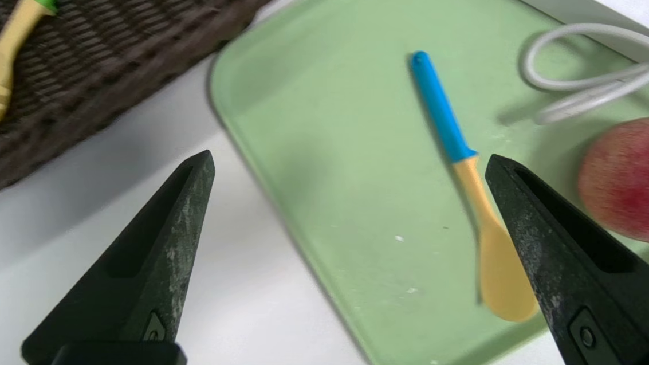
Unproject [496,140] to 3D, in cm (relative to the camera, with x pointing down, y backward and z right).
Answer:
(-2.8, -24.6, 11.5)

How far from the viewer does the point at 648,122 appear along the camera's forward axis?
19.9 cm

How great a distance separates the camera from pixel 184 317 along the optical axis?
262 mm

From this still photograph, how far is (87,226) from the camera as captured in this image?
265 mm

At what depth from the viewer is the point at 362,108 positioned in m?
0.25

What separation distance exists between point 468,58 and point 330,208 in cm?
13.7

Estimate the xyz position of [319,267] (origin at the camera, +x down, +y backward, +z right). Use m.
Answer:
(0.058, -0.252, -0.003)

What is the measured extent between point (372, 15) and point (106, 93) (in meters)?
0.17

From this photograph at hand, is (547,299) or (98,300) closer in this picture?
(98,300)

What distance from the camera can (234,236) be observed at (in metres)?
0.26

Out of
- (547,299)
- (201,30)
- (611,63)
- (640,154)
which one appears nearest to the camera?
(547,299)

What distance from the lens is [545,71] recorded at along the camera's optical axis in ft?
0.80

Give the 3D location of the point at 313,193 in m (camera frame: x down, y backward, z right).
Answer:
(0.007, -0.253, -0.008)

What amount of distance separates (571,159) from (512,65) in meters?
0.07

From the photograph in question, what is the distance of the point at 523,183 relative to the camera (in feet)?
0.34

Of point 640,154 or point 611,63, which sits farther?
point 611,63

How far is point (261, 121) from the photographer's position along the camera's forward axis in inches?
10.00

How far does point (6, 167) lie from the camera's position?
0.526 feet

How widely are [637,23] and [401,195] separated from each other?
0.549 ft

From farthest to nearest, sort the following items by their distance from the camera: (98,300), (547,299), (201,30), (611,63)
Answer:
1. (611,63)
2. (201,30)
3. (547,299)
4. (98,300)

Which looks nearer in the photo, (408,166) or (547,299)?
(547,299)

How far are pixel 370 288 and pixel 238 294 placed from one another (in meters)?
0.09

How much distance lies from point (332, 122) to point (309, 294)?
119 millimetres
